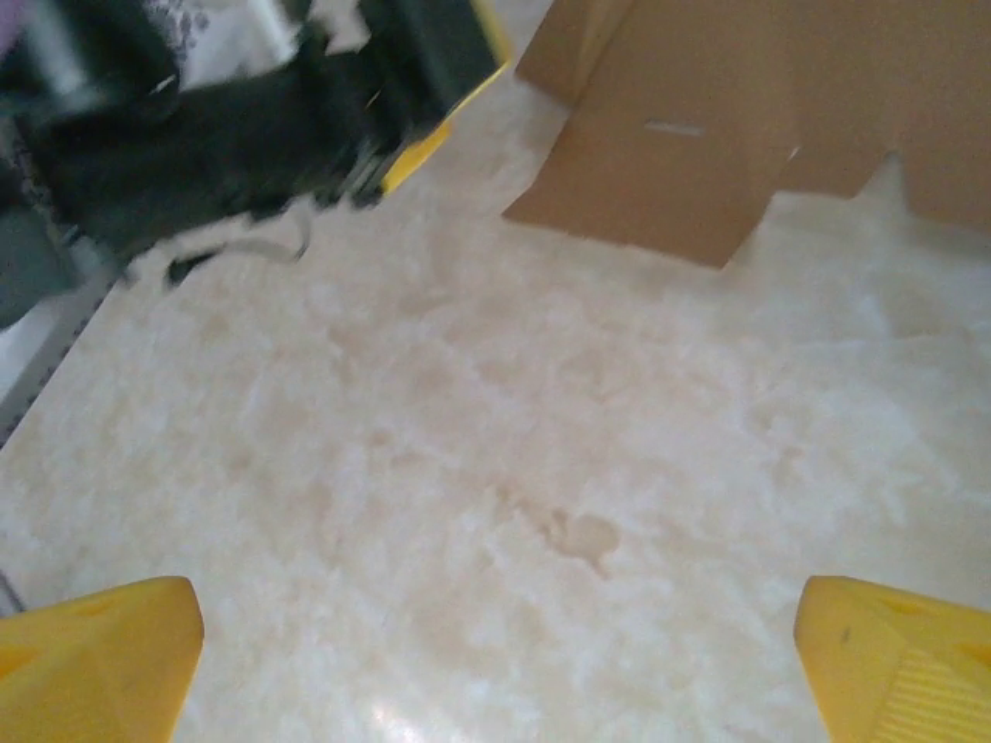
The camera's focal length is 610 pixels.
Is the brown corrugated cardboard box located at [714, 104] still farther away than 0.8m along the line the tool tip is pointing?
No.
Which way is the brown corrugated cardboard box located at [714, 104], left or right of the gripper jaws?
Right.
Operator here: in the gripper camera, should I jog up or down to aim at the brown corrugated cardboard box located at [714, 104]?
Up.
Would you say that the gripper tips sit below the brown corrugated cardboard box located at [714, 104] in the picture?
Yes.
